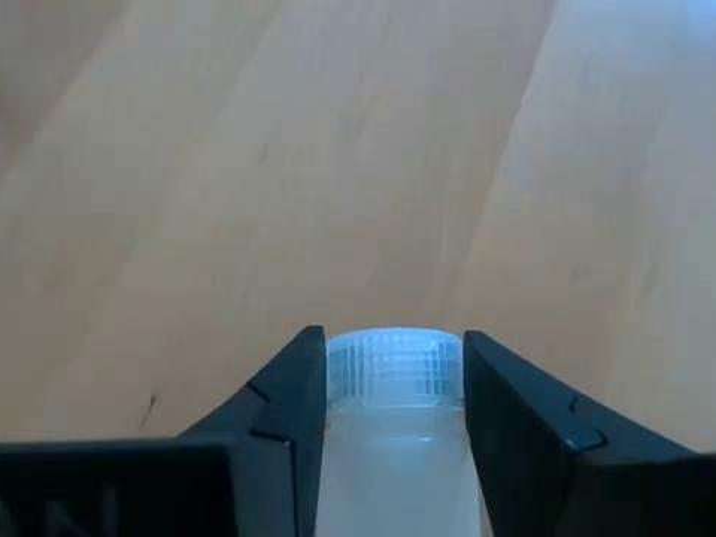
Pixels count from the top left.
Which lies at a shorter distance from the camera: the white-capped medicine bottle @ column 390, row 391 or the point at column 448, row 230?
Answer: The white-capped medicine bottle @ column 390, row 391 is the nearer one.
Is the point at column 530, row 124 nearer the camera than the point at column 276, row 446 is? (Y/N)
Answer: N
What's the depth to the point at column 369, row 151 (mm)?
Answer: I'd say 158 millimeters.
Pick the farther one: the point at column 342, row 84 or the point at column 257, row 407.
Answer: The farther one is the point at column 342, row 84.
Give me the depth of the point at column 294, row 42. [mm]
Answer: Its depth is about 168 millimeters.
